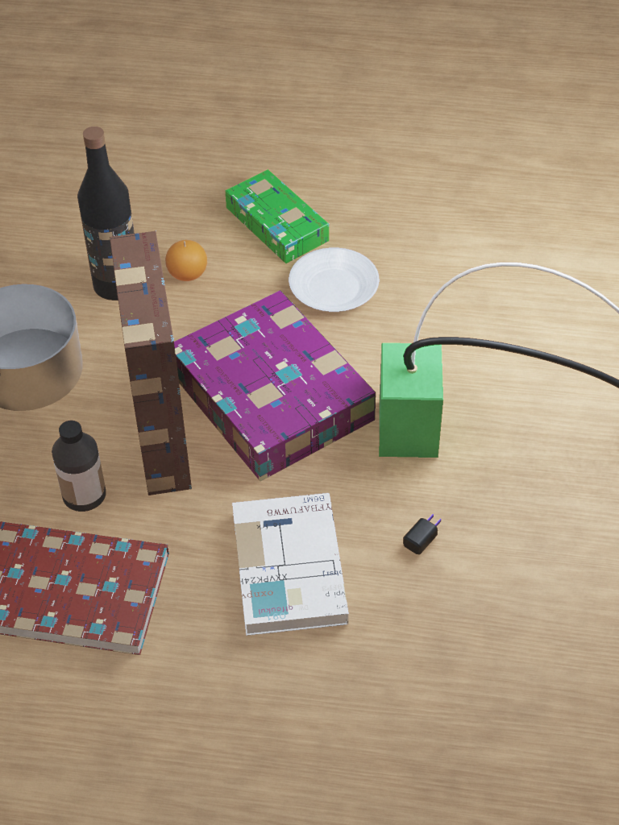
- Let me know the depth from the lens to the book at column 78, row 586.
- 1.91 m
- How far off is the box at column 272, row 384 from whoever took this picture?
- 2.07 m
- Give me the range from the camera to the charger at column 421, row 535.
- 1.95 m
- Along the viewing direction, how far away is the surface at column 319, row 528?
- 1.96 m
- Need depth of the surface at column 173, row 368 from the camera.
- 1.84 m
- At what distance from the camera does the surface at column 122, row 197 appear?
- 2.14 m
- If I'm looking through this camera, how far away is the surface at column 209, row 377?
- 2.09 m
